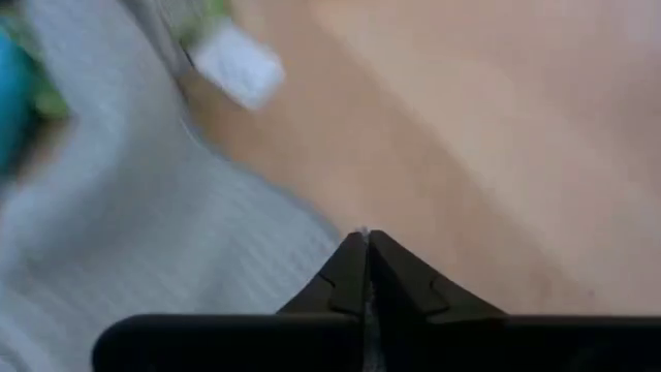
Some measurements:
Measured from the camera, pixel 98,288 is 6.5 in away.
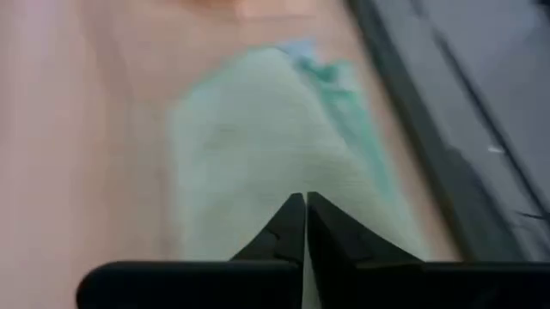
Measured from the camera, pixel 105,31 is 9.5 in away.
